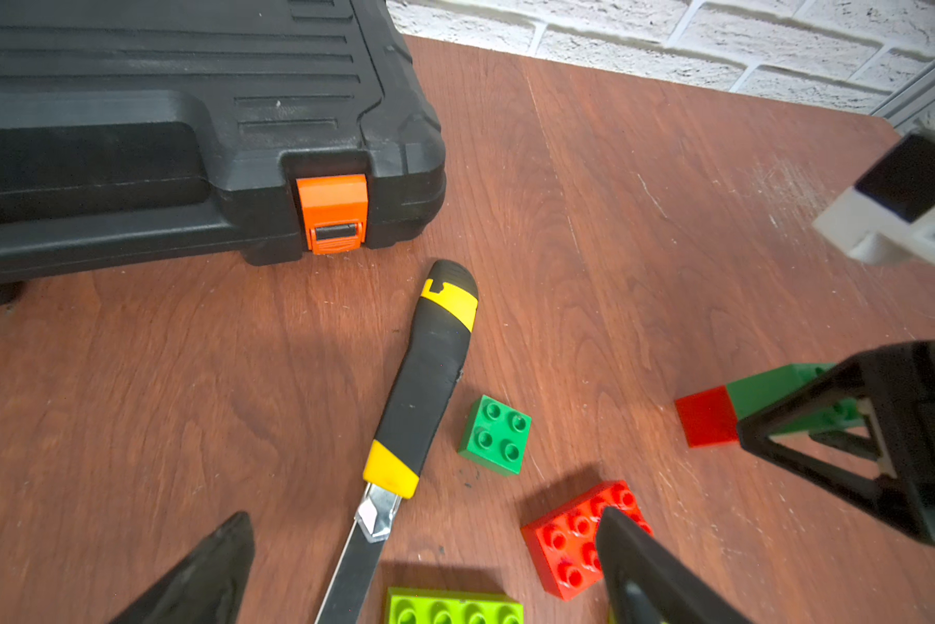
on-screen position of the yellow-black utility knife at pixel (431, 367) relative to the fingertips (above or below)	above
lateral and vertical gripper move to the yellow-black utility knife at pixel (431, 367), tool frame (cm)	right 0.1 / down 2.8
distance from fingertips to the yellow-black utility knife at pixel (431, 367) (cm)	11.4
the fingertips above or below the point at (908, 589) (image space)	above
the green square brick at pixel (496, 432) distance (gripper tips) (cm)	10.8
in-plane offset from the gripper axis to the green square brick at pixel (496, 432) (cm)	right 3.8 / down 5.3
